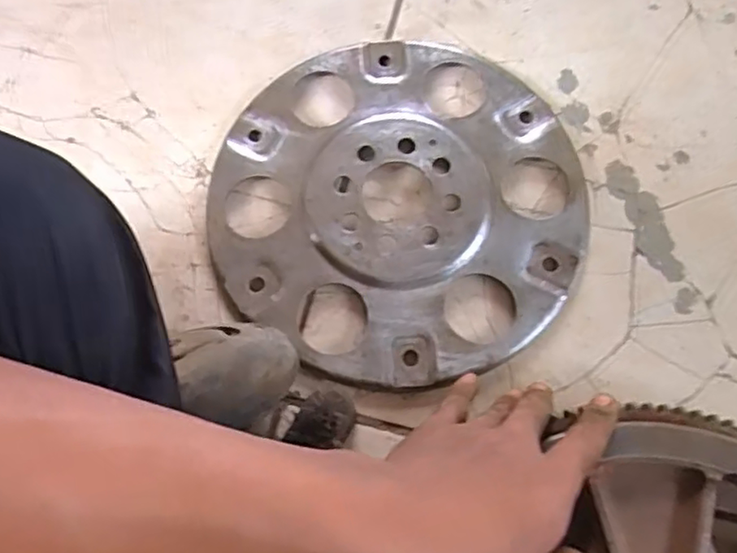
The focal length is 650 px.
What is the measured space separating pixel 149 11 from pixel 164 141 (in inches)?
4.90

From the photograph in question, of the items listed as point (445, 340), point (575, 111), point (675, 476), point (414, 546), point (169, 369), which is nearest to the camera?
point (414, 546)

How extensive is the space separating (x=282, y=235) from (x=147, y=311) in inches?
6.73

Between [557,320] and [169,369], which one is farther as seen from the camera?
[557,320]

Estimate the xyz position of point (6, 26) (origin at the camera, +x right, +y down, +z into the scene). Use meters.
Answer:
(-0.290, -0.200, 0.525)

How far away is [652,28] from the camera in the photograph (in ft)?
1.643

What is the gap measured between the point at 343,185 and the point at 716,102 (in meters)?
0.281

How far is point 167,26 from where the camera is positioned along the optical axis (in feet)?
1.738

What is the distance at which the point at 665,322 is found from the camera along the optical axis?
1.432 ft

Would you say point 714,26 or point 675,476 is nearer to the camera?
point 675,476

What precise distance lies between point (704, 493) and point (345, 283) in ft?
0.810

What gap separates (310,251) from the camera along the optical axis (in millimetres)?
450

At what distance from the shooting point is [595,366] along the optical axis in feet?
1.412

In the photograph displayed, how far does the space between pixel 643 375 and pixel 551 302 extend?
0.075 metres

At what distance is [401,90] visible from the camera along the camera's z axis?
1.594ft

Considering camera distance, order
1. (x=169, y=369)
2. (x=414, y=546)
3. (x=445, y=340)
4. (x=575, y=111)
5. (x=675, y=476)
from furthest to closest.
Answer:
(x=575, y=111), (x=445, y=340), (x=675, y=476), (x=169, y=369), (x=414, y=546)

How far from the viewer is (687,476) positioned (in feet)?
1.207

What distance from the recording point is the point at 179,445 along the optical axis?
23.4 cm

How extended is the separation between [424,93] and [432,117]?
0.021 m

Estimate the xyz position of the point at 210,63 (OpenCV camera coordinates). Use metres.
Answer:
(-0.124, -0.167, 0.512)

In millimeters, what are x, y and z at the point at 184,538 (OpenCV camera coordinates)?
(-63, 90, 225)

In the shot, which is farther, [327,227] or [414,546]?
[327,227]

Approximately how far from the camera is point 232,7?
531 millimetres
